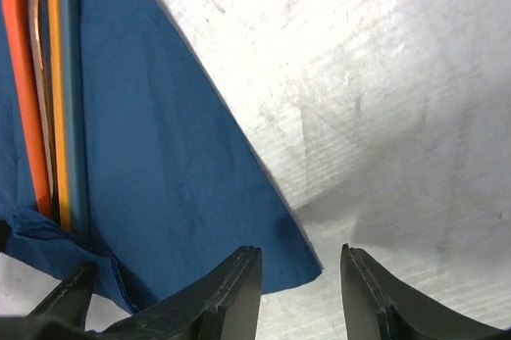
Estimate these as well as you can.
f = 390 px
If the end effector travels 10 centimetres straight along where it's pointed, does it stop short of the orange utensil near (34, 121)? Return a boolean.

false

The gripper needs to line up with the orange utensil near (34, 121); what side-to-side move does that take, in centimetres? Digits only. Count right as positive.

-11.8

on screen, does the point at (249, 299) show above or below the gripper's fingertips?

below

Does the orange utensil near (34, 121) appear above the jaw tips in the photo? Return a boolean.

true

